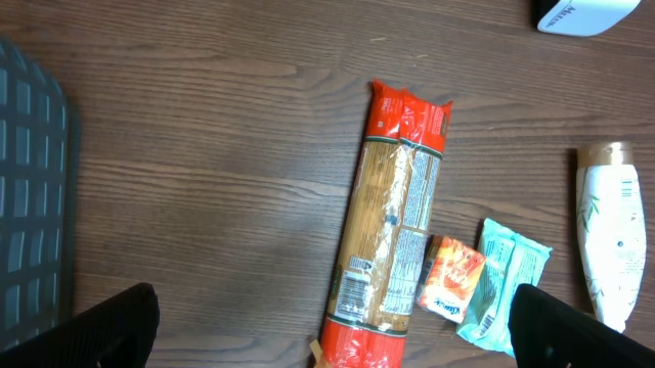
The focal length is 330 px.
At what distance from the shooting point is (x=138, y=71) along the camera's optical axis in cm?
33.8

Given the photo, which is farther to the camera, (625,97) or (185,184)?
(625,97)

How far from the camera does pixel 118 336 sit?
2.99 inches

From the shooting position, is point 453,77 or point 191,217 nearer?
point 191,217

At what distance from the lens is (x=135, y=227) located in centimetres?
32.6

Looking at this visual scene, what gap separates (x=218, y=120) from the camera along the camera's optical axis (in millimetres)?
345

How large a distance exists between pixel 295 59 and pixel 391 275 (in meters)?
0.246

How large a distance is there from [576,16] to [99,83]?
0.522 m

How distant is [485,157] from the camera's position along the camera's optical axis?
38.0 cm

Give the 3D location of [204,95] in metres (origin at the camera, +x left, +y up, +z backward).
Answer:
(0.130, 0.094, -0.345)

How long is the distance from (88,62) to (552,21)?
51.0cm

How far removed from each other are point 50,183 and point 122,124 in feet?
0.285

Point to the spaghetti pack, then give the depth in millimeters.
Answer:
[394, 225], 320 millimeters

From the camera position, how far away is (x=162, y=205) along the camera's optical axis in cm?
33.1

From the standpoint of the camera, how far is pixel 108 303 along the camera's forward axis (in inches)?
3.07

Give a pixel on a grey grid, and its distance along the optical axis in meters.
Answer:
[30,204], 0.246 meters

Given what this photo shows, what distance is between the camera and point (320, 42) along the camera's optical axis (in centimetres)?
36.6

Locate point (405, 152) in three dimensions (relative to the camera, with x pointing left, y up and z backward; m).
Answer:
(-0.075, 0.032, -0.326)

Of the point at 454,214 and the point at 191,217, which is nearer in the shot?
the point at 191,217
